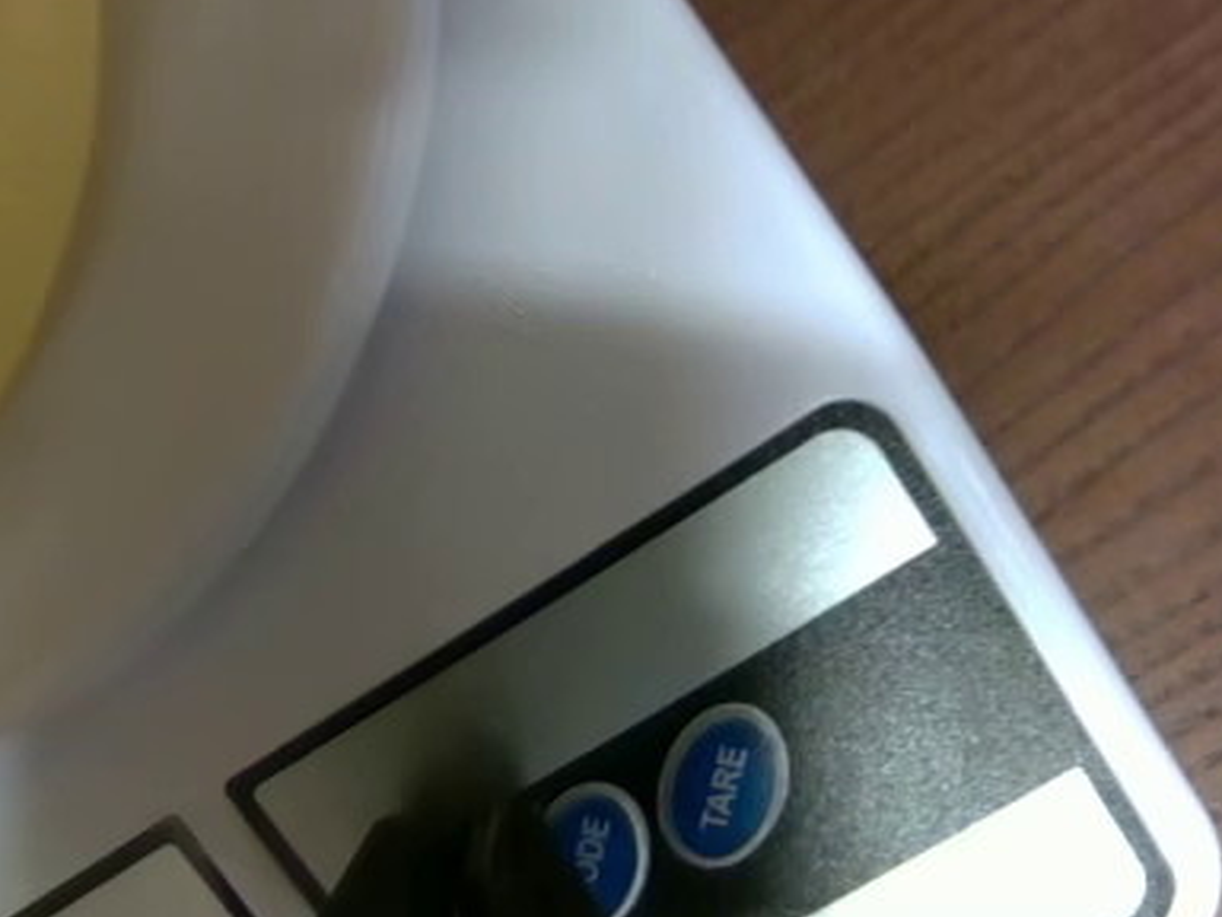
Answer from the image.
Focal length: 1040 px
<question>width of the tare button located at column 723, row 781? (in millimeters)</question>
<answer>The estimated width of the tare button located at column 723, row 781 is 11 millimeters.</answer>
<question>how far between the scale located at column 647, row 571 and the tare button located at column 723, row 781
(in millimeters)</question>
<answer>The distance of the scale located at column 647, row 571 from the tare button located at column 723, row 781 is about 20 millimeters.</answer>
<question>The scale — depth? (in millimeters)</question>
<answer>The range from the camera to the scale is 89 millimeters.</answer>
